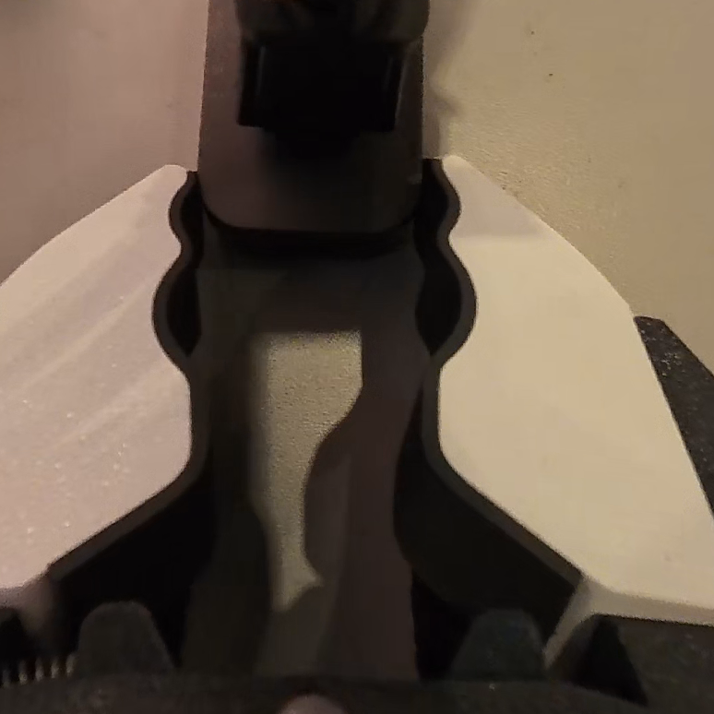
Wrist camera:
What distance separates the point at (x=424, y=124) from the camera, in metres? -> 0.147 metres.
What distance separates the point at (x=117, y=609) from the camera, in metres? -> 0.064 metres.
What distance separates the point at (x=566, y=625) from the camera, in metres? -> 0.070 metres.
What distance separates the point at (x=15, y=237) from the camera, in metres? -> 0.140 metres.
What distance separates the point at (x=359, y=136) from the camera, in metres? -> 0.120 metres.
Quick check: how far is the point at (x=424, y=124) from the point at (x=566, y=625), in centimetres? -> 10.5 centimetres.
